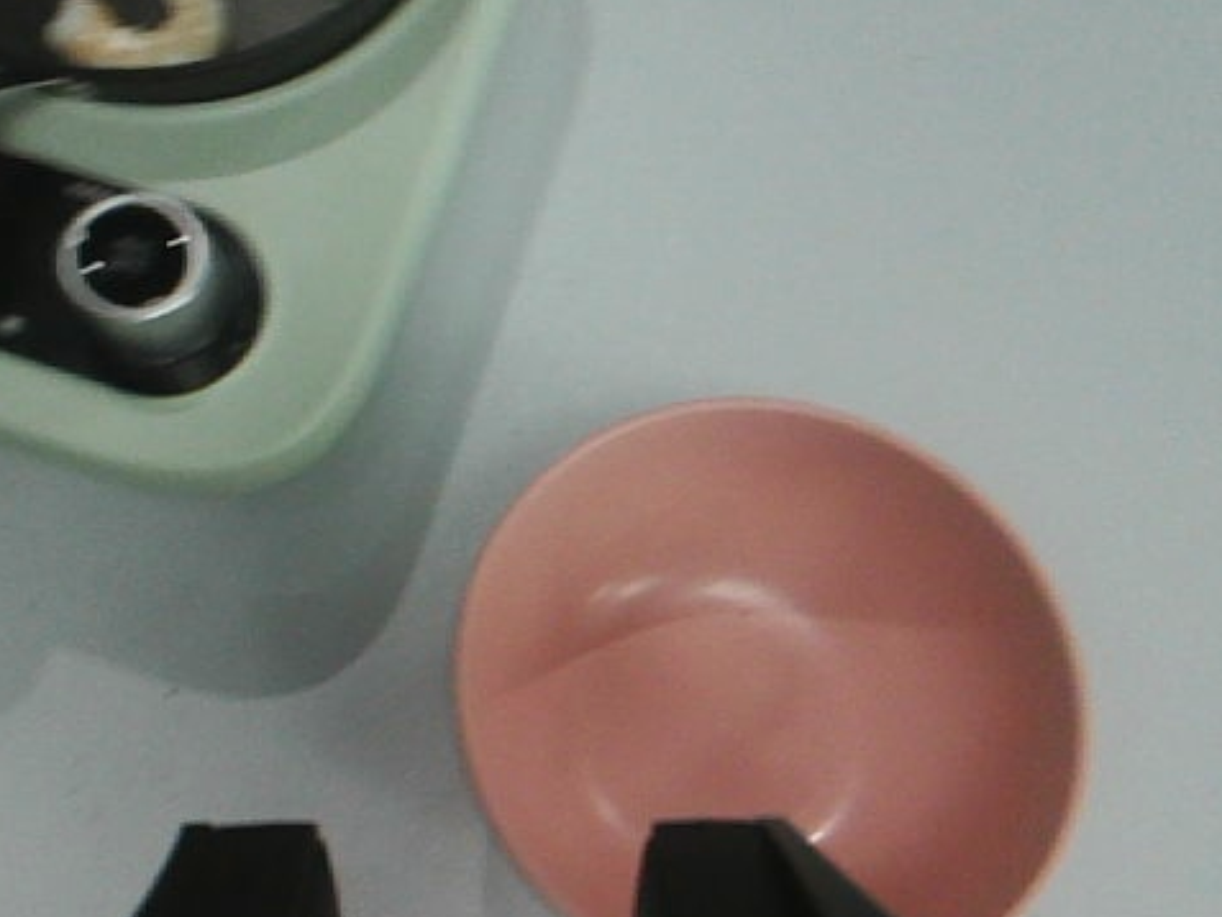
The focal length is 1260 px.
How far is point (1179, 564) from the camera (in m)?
0.348
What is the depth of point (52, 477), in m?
0.355
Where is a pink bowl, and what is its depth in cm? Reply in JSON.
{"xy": [749, 608], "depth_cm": 31.7}
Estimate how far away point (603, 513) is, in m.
0.292
